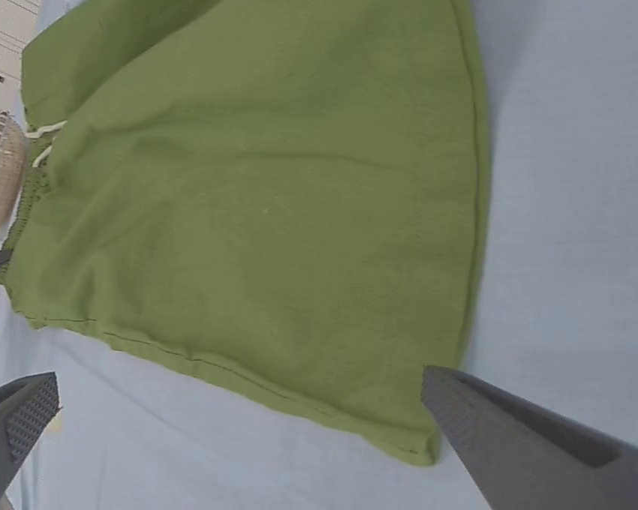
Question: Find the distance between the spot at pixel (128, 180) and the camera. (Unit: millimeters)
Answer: 262 millimeters

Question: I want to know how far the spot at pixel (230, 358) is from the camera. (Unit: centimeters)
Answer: 18.4 centimeters

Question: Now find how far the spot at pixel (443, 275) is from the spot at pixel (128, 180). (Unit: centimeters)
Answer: 23.1 centimeters

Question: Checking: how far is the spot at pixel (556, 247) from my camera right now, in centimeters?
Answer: 12.3 centimeters

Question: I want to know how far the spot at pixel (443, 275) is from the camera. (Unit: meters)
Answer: 0.139 meters

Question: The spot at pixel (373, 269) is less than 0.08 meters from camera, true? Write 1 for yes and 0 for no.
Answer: 0

